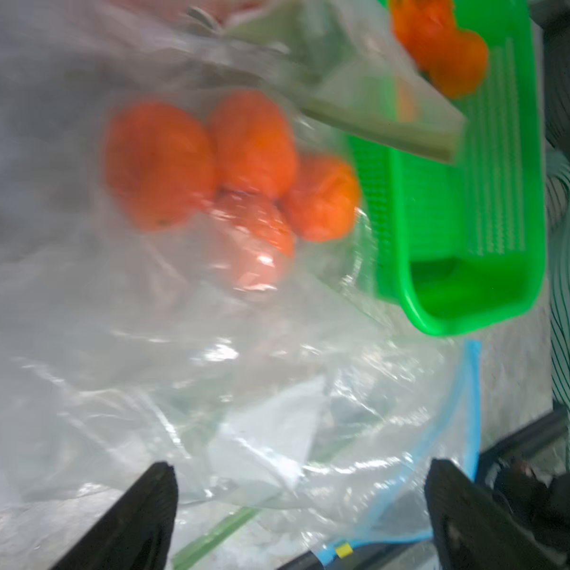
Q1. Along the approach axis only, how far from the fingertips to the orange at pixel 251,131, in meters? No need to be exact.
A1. around 0.18 m

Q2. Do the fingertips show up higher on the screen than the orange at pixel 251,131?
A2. no

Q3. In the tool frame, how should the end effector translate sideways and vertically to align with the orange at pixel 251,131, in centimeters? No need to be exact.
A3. left: 3 cm, then up: 8 cm

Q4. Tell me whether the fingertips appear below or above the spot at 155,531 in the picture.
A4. above

